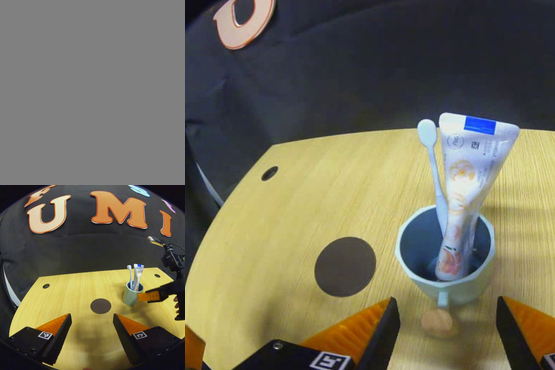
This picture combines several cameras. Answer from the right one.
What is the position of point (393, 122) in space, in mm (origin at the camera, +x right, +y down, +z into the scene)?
(42, -149, 466)

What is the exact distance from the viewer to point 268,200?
18.64 inches

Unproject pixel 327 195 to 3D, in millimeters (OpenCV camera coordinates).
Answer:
(-75, 20, 395)

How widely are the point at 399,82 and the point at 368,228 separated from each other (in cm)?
29.6

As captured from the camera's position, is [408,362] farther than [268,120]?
No

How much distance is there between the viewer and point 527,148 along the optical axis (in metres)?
0.302

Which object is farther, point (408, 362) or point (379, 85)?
point (379, 85)

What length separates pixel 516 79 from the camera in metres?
0.285

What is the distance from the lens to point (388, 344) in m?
0.108

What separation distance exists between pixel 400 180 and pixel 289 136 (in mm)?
341

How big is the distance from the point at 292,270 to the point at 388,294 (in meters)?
0.159

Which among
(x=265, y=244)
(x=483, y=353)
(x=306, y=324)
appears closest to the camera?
(x=483, y=353)

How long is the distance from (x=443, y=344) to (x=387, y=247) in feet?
0.498

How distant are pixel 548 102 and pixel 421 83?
0.758ft

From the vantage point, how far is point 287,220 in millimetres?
400

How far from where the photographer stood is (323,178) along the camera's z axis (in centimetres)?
43.4

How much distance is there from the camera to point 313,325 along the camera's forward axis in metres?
0.240

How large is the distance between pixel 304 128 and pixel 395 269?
416mm

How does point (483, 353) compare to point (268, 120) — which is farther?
point (268, 120)

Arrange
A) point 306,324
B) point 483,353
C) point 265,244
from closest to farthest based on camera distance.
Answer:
point 483,353, point 306,324, point 265,244

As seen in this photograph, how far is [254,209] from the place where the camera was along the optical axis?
0.476 m

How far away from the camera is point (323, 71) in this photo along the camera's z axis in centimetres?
40.4

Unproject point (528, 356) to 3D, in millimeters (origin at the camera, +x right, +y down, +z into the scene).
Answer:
(62, 87, 55)
